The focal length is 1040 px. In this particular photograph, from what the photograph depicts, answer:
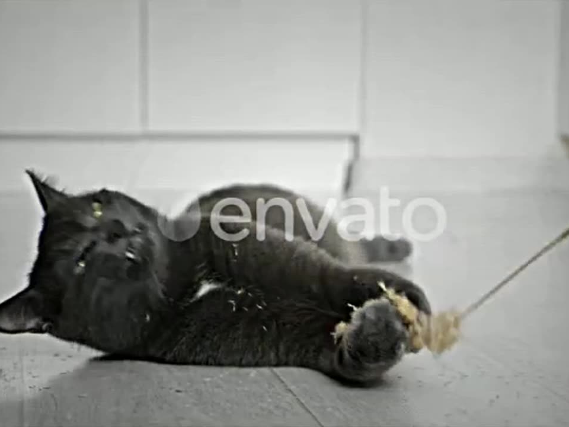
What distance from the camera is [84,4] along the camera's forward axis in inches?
80.0

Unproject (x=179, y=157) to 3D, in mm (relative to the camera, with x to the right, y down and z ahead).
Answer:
(-278, -149, 2770)

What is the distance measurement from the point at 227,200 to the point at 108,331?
37 centimetres

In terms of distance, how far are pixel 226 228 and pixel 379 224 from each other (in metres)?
1.05

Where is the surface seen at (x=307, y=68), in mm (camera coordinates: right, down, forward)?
(58, -371, 2662)

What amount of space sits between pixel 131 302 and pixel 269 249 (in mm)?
158

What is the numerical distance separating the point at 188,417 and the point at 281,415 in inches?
3.0

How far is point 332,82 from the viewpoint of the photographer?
8.65 feet

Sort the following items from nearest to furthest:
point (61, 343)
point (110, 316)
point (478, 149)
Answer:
point (110, 316) → point (61, 343) → point (478, 149)

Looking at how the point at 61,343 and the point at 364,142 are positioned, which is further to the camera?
the point at 364,142

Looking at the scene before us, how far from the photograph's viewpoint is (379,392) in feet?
3.02

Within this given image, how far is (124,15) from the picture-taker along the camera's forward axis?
246cm

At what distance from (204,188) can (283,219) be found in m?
1.32

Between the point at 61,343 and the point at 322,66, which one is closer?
the point at 61,343

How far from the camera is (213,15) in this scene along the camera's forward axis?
2.41 m

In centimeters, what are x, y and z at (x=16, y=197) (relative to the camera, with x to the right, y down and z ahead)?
(-70, -4, 274)

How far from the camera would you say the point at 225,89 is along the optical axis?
8.94ft

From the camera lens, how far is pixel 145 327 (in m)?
1.01

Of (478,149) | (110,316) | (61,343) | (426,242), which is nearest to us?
(110,316)

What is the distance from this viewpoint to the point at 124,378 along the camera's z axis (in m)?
0.99

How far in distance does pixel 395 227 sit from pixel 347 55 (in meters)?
0.60

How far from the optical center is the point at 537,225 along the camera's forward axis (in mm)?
2109
